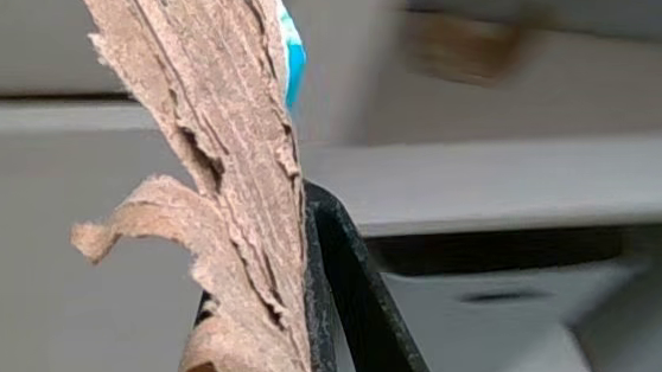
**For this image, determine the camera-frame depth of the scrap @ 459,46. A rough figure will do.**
61 cm

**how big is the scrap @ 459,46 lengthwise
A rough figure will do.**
10 cm

